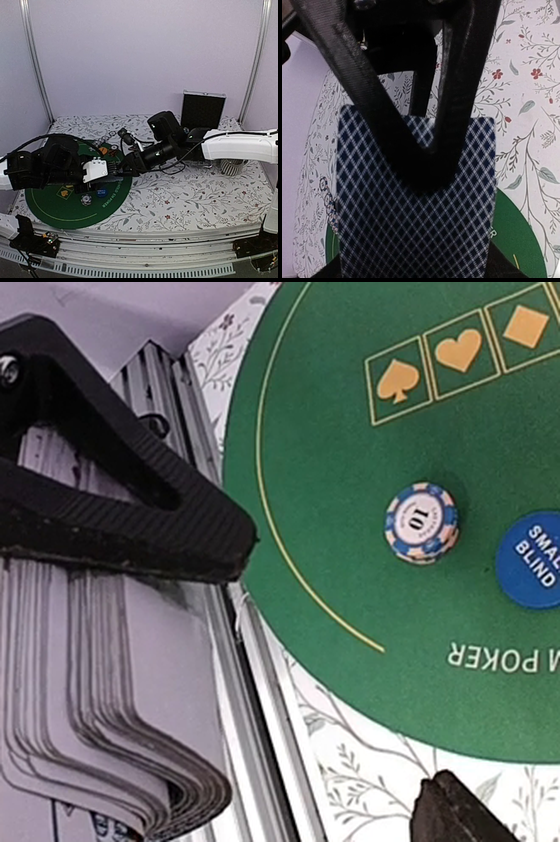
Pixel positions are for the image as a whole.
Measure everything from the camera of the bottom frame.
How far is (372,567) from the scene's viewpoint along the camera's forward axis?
324 millimetres

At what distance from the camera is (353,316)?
1.296 feet

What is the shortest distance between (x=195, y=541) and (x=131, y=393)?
0.514m

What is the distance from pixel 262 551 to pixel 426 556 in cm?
12.6

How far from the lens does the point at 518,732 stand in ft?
0.807

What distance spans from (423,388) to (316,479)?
9.1 centimetres

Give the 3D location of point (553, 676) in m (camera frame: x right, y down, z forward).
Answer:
(0.125, 0.054, 0.243)

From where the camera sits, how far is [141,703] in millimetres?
81

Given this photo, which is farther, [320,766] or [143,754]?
[320,766]

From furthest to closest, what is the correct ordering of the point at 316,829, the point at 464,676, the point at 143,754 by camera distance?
the point at 316,829 → the point at 464,676 → the point at 143,754

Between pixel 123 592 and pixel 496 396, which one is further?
pixel 496 396

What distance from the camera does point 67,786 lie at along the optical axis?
0.077 meters

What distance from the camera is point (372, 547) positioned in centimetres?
32.9

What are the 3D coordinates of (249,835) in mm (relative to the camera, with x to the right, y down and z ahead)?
(-17, 164, 321)

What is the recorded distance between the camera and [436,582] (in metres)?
0.296

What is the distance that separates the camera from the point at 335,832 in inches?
11.38

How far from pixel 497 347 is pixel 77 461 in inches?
10.97
